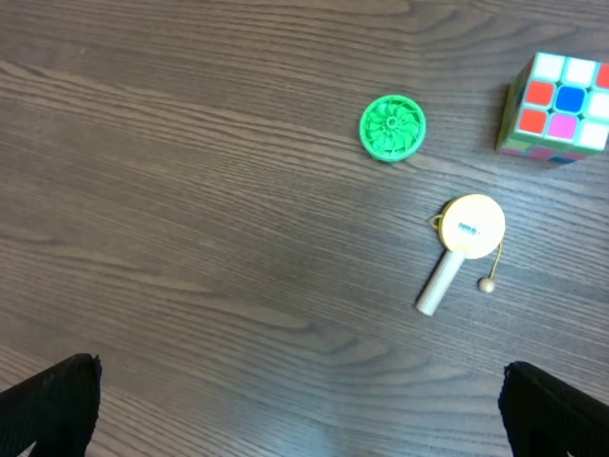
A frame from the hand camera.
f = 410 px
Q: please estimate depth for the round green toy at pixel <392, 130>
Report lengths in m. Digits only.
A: 0.322
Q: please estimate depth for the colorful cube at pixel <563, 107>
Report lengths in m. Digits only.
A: 0.267
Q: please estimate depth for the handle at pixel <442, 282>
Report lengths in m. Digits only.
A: 0.320
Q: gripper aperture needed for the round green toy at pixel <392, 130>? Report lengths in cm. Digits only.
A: 5.2
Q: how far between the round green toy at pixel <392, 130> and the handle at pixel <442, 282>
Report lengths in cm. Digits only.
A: 12.5
